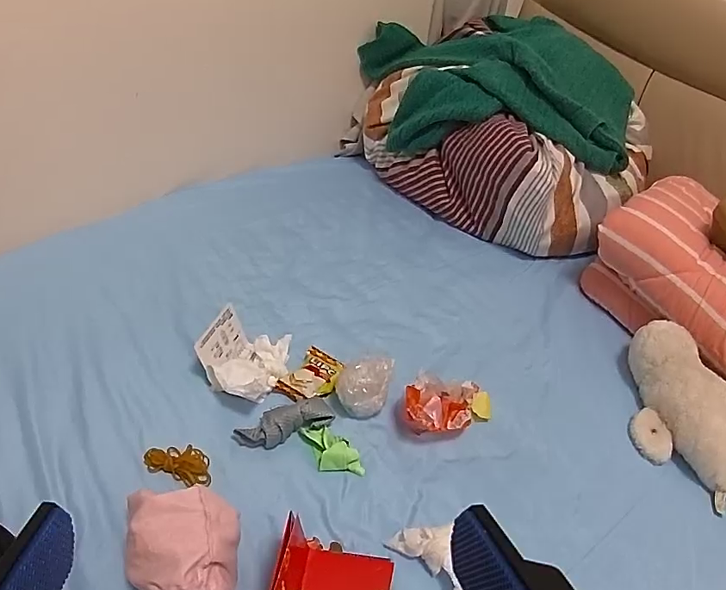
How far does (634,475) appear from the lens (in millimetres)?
610

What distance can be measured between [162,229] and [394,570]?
70.1cm

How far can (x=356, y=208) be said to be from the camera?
1.037m

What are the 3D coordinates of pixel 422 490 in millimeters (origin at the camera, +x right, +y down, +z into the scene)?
(71, 212, 558)

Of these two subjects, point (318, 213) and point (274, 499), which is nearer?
point (274, 499)

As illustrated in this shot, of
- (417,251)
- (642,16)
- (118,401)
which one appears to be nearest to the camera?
(118,401)

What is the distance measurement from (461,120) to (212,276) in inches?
21.03

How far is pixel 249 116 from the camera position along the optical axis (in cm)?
104.5

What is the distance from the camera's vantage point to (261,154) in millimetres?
1114

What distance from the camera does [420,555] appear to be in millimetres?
483

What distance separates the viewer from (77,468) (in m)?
0.503

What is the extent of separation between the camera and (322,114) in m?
1.163

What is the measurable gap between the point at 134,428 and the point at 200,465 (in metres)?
0.103

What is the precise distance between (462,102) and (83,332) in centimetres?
75.8

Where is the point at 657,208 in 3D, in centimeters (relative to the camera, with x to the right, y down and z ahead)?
(49.8, -15.7, 78.6)

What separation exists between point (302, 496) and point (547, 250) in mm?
668

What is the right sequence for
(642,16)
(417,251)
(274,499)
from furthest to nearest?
(642,16) > (417,251) > (274,499)

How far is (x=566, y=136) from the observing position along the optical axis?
919mm

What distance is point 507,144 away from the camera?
2.914 ft

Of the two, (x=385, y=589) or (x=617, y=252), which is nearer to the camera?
(x=385, y=589)

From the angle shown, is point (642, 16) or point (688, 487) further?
point (642, 16)

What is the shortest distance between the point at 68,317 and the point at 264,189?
495 mm

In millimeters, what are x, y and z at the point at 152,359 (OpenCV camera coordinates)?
(-273, 81, 651)
